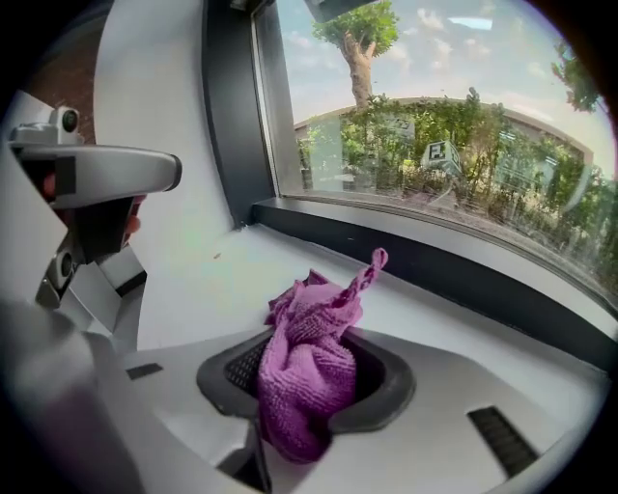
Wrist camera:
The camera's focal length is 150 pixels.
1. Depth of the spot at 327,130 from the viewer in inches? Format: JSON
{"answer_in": 8.4}
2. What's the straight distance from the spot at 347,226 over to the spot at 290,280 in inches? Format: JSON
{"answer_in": 3.8}
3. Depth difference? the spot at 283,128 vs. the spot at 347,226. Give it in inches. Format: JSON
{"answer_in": 4.0}
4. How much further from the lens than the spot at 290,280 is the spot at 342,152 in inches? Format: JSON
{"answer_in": 1.7}
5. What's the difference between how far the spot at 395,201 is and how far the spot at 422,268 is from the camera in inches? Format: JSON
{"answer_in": 2.7}
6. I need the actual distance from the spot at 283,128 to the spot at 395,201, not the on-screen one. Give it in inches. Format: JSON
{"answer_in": 11.6}
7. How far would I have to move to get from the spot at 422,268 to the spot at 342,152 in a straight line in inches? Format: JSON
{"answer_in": 8.6}
